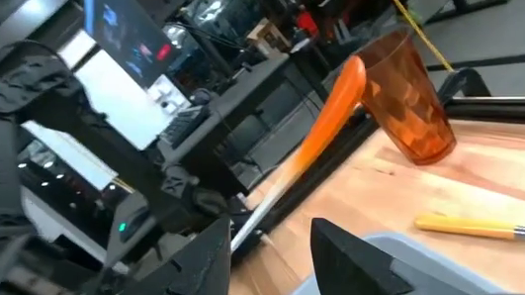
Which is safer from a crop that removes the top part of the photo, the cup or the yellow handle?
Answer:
The yellow handle
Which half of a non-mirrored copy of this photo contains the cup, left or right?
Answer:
Right
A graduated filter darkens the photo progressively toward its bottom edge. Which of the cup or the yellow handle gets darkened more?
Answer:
The yellow handle
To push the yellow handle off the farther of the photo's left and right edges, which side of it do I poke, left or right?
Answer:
Right
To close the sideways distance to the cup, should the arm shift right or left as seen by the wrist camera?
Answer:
Right
